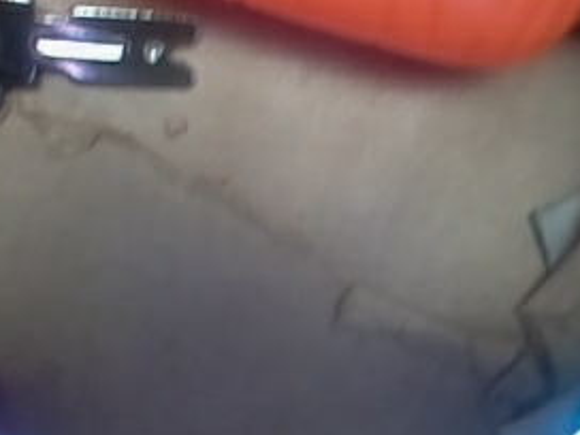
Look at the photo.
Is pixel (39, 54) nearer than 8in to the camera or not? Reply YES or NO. YES
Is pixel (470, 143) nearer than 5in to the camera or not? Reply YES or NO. YES
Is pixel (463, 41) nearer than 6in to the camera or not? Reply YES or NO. YES
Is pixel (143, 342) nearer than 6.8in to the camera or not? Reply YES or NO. YES
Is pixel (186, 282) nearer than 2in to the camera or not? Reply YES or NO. NO
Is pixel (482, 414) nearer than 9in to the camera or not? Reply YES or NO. YES
